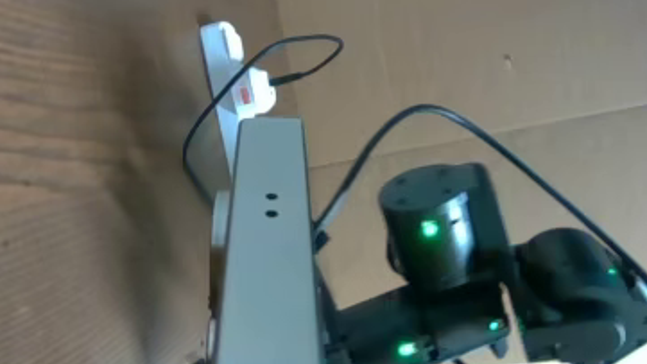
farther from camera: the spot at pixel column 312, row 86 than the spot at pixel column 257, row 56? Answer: Yes.
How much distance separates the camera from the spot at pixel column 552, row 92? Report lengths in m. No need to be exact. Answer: 0.97 m.
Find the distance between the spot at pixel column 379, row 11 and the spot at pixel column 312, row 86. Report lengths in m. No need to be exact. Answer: 0.17 m.
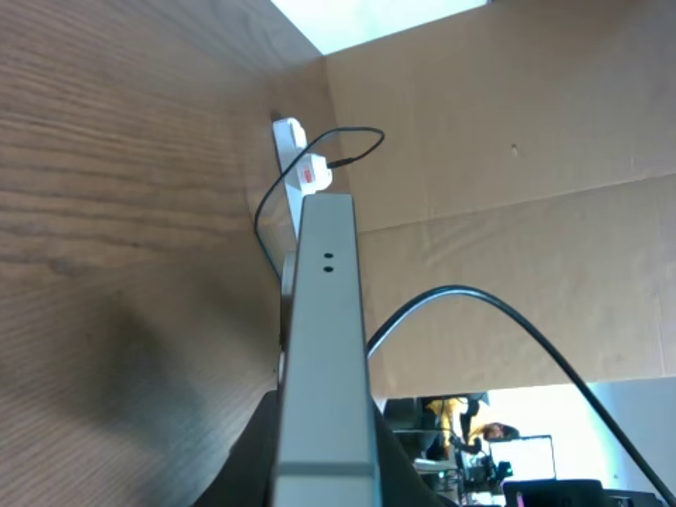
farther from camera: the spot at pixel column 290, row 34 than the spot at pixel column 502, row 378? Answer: No.
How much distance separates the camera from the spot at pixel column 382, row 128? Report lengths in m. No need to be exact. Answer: 1.03 m.
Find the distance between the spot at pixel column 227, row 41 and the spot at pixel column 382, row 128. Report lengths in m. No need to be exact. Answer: 0.54 m.
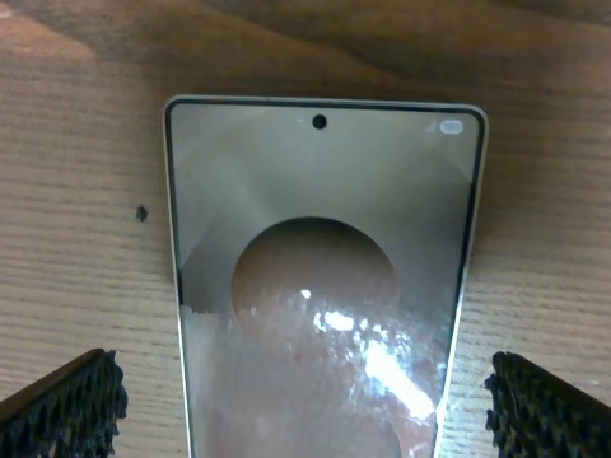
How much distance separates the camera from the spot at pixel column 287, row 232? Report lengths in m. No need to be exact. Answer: 0.11 m.
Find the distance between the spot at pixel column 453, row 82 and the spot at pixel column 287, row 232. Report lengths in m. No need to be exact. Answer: 0.06 m.
